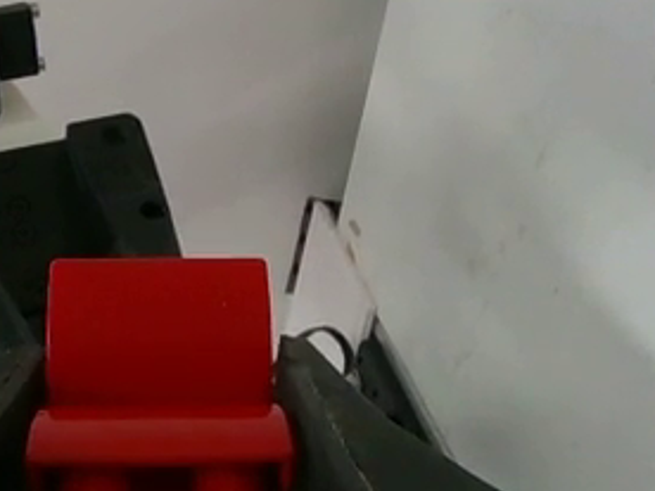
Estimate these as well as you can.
Q1. How far is the spot at pixel (494, 160) from where the picture was taken? I need it in millimeters. Roughly is fine. Reply in plain English.
A1. Depth: 481 millimeters.

Q2. Which of these is closer to the viewer: the spot at pixel (480, 440) or the spot at pixel (32, 141)? Reply in plain English.
A2. The spot at pixel (32, 141) is the nearer one.

Q3. Depth of the spot at pixel (468, 176) from the viewer? I need it in millimeters. Roughly is fine. Reply in plain English.
A3. I'd estimate 511 millimeters.

Q4. Which is further into the scene, the spot at pixel (421, 50) or the spot at pixel (110, 345)? Reply in plain English.
A4. The spot at pixel (421, 50), it's more distant.

Q5. need distance the spot at pixel (494, 160) to the spot at pixel (421, 50)
I need it in millimeters. Roughly is fine. Reply in plain English.
A5. They're about 146 millimeters apart.

Q6. Checking: how far is the spot at pixel (150, 281) from my camera right now? I need it in millimeters. Roughly is fine. Reply in plain English.
A6. Its depth is about 131 millimeters.

Q7. Say how far the spot at pixel (32, 141) is from the spot at pixel (468, 176). I need it in millimeters. Roughly is fine. Reply in plain English.
A7. About 279 millimeters, straight-line.

